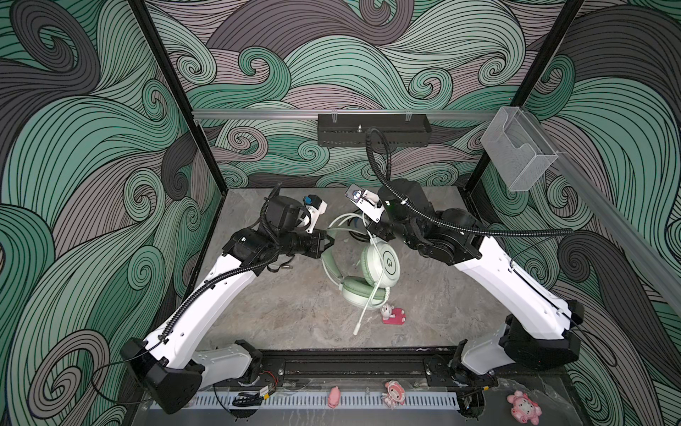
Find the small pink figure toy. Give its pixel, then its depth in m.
(334, 397), 0.700 m
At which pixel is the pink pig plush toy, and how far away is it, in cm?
(520, 402), 67.4 cm
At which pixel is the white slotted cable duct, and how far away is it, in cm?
(425, 399), 71.2 cm
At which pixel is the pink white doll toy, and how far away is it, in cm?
(395, 394), 68.5 cm
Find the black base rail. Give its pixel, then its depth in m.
(449, 365), 0.749 m
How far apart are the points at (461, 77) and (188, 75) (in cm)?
94.6
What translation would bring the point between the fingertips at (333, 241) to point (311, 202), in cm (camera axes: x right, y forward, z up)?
-5.2, -7.3, 10.4
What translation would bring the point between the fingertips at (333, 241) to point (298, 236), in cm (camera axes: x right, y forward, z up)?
-7.9, -11.4, 2.4
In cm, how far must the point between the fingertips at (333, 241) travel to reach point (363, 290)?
18.7
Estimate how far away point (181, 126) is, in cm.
95.3
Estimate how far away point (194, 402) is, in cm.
69.8
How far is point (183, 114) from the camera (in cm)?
96.0
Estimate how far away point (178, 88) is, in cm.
89.5
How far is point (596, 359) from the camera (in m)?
0.676
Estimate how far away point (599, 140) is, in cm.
67.3
